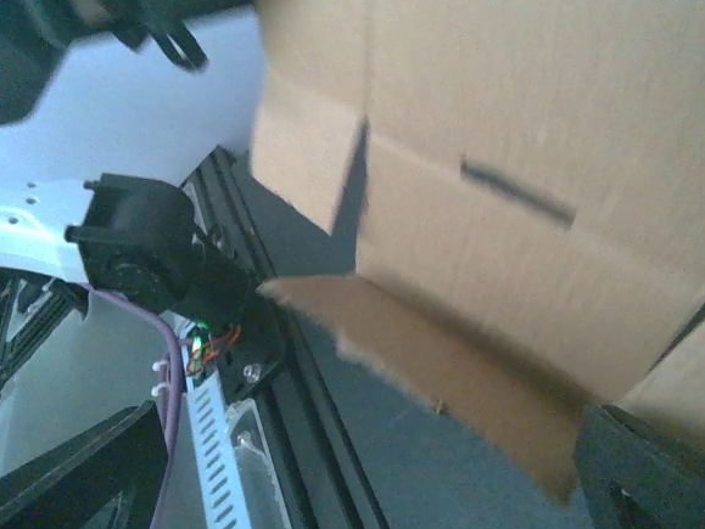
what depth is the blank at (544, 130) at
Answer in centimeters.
about 9.6 cm
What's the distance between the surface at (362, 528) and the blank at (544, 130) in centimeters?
about 25.0 cm
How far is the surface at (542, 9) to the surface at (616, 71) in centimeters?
about 1.8 cm
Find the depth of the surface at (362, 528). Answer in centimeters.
about 26.9 cm
